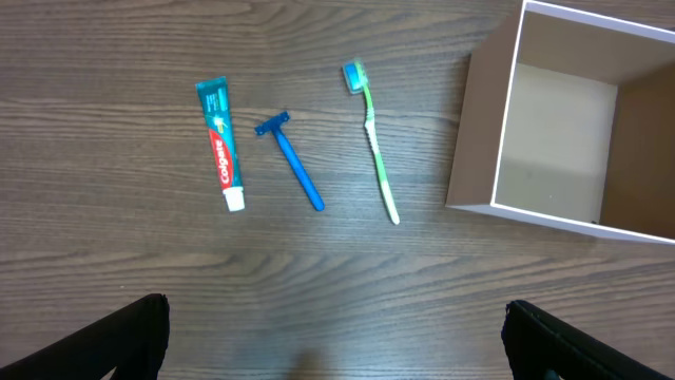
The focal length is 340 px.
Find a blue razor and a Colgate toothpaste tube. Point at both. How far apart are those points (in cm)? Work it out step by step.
Blue razor: pixel (272, 125), depth ≈ 36.9 cm
Colgate toothpaste tube: pixel (212, 89), depth ≈ 37.1 cm
Gap in the image plane ≈ 7.7 cm
Depth gap = 37.1 - 36.9 = 0.2 cm
Total distance = sqrt(gap in the image plane^2 + depth gap^2) = sqrt(7.7^2 + 0.2^2) = 7.7 cm
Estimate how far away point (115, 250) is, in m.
0.362
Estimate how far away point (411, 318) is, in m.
0.375
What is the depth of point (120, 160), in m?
0.368
